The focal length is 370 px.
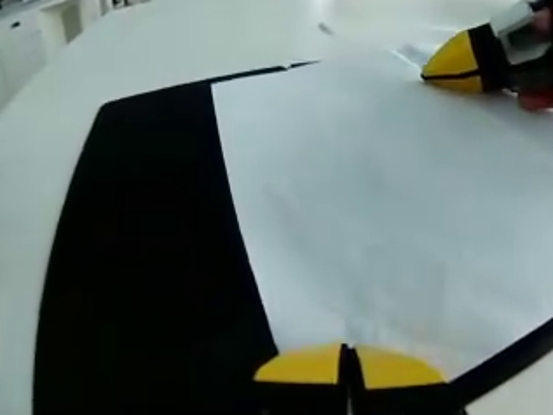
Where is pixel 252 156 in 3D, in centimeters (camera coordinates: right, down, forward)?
(-1.5, -3.1, 22.4)

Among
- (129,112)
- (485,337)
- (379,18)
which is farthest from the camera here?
(379,18)

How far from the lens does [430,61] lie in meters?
0.25

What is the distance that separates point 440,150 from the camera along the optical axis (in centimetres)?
20.1

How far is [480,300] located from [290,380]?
8.6cm

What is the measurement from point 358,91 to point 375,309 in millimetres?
192

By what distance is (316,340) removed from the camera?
0.13m

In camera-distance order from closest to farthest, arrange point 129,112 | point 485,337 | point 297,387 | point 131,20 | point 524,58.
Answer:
point 297,387
point 485,337
point 524,58
point 129,112
point 131,20

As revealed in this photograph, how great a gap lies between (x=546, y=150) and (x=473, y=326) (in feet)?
0.47

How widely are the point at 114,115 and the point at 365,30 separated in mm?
333

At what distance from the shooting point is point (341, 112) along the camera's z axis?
9.88 inches

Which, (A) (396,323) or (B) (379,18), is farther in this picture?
(B) (379,18)

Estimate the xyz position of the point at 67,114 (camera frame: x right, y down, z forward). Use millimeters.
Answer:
(-216, -86, 321)

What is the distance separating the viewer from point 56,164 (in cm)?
24.9

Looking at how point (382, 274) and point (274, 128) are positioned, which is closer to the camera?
point (382, 274)

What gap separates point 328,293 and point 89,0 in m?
3.37

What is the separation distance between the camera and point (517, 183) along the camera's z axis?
16.9 centimetres

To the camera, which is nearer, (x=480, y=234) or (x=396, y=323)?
(x=396, y=323)

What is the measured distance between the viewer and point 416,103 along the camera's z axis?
24.6 centimetres

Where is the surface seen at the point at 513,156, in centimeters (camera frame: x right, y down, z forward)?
(14.1, -2.9, 18.6)

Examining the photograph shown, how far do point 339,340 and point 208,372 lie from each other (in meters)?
0.05

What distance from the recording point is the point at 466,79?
23.8 cm

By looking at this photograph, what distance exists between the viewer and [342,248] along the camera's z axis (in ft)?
0.52
